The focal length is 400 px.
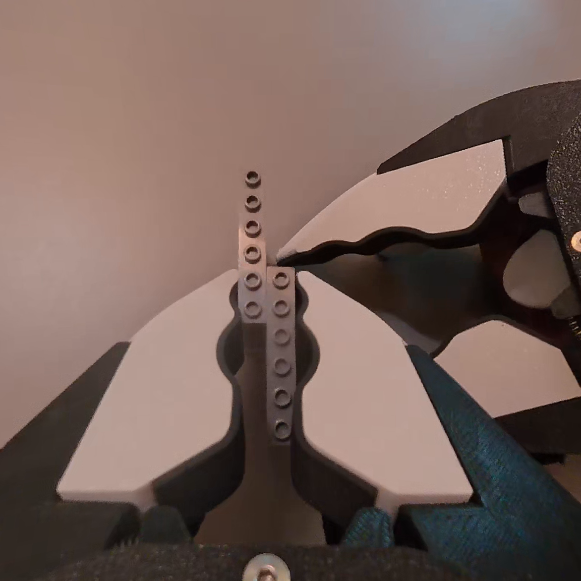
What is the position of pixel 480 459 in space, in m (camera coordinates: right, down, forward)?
(0.032, 0.029, 0.069)

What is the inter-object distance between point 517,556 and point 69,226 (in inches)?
7.07

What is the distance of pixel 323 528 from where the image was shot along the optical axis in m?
0.153

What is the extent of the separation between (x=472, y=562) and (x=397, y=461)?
0.017 metres

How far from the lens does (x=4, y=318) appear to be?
15.0 centimetres

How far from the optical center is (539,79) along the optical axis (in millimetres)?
255

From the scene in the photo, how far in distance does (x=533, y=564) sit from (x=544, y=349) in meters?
0.071

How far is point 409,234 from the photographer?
0.457 feet

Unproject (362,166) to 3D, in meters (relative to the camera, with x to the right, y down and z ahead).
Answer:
(0.035, -0.063, 0.208)

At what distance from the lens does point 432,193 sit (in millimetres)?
135

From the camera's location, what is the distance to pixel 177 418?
73 millimetres

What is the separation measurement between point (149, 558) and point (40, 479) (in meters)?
0.025

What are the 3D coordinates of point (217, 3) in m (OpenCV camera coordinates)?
(-0.041, -0.154, 0.219)

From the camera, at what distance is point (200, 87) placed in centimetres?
20.1

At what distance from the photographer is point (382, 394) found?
82 mm

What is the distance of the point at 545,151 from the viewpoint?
120 mm
